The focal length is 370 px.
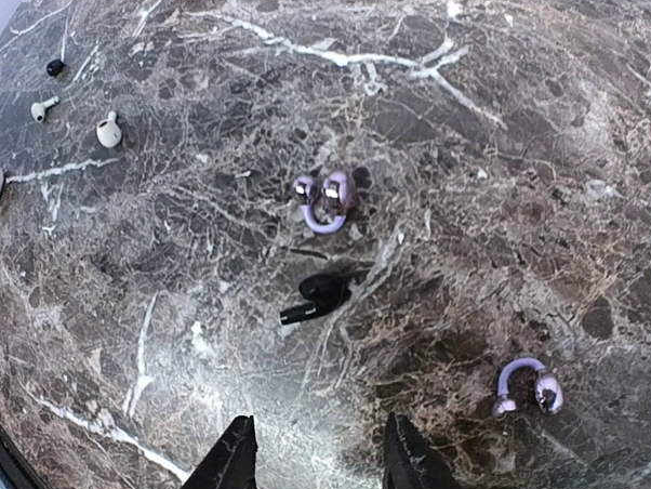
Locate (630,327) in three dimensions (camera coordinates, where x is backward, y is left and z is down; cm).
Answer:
(-11.5, -12.7, 3.4)

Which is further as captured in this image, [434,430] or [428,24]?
[428,24]

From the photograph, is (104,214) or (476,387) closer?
(476,387)

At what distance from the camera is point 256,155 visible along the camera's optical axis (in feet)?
0.580

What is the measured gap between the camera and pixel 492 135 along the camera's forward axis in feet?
0.484

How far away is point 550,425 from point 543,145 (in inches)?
4.64

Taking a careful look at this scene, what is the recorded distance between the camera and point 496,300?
0.134 m

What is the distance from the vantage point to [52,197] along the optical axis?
0.222m

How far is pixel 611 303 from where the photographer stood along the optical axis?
0.120m

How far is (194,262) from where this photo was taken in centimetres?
17.4

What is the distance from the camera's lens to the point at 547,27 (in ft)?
0.491

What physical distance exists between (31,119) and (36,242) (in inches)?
5.52

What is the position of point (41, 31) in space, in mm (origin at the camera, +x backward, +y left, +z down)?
(-315, 354, -267)

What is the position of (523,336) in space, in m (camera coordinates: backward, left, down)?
(-0.128, -0.078, 0.036)

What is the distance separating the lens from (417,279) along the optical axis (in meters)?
0.144

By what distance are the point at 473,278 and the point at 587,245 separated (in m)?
0.053

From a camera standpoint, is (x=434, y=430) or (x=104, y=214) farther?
(x=104, y=214)

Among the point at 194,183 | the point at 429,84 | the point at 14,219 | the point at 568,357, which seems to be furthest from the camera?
the point at 14,219

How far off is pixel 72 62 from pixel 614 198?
41.2 centimetres

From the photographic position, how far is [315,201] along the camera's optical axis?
0.162 meters

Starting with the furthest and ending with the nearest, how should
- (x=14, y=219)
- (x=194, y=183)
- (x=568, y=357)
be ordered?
(x=14, y=219) > (x=194, y=183) > (x=568, y=357)

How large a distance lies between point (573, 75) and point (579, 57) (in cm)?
1.4

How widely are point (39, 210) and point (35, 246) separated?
28 millimetres
